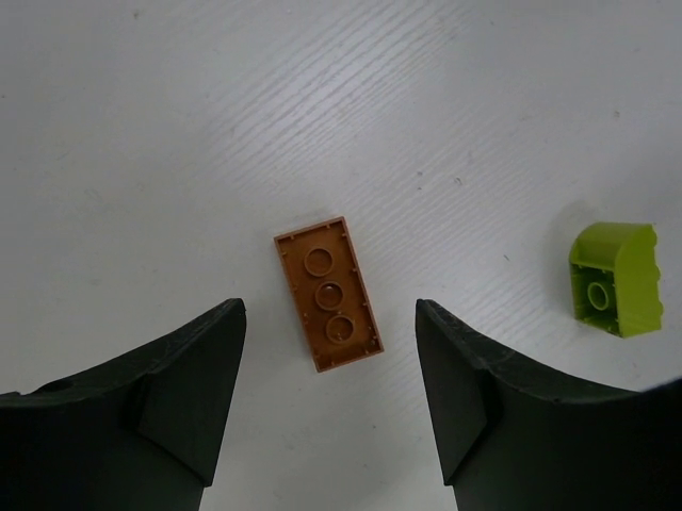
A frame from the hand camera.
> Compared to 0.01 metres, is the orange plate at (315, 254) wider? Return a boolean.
True
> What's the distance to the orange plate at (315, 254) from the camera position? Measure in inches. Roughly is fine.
7 inches.
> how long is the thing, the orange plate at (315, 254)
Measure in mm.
64 millimetres.
